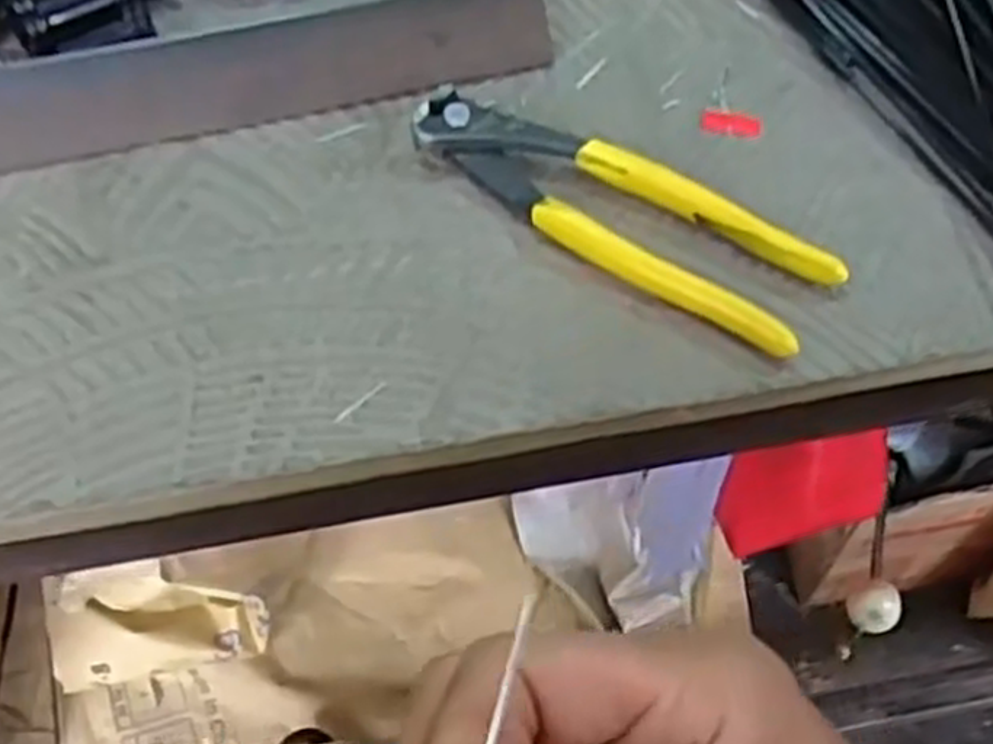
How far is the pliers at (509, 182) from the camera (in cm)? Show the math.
Edge pixels: (437, 89), (833, 286)
Real size parallel to the image plane ≈ 15.9 cm
Apparent size = sqrt((833 - 437)^2 + (286 - 89)^2) = 442 px
Focal length ≈ 1080 px
Distance from the camera = focal length * real size / apparent size = 1080 * 15.9 / 442 = 38.9 cm
